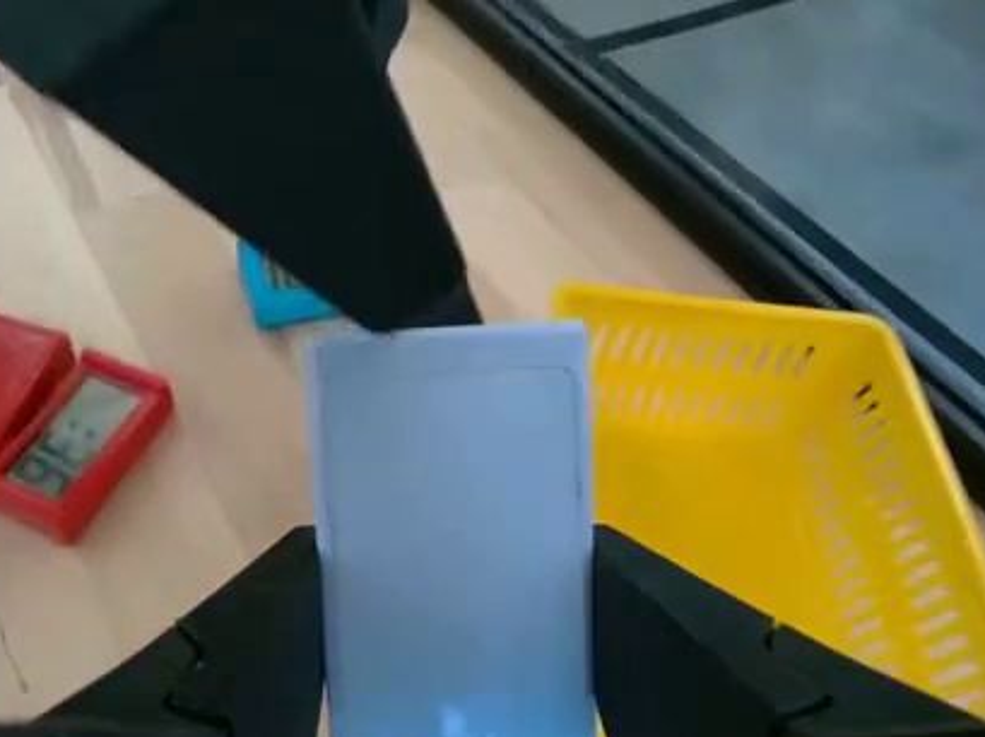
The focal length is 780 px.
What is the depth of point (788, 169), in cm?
182.3
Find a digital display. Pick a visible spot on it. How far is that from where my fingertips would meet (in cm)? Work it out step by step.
Where the fingertips would meet: pixel (463, 562), depth ≈ 10.9 cm
Digital display: pixel (66, 446), depth ≈ 25.2 cm
Forward = object depth − fingertip depth = 25.2 − 10.9 = 14.3 cm
Right of the fingertips ≈ -11.5 cm
Down from the fingertips ≈ -1.3 cm
Distance = √(forward² + right² + down²) = √(14.3² + (-11.5)² + (-1.3)²) = 18.4 cm
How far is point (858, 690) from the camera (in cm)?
6.2
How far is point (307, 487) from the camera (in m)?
0.266
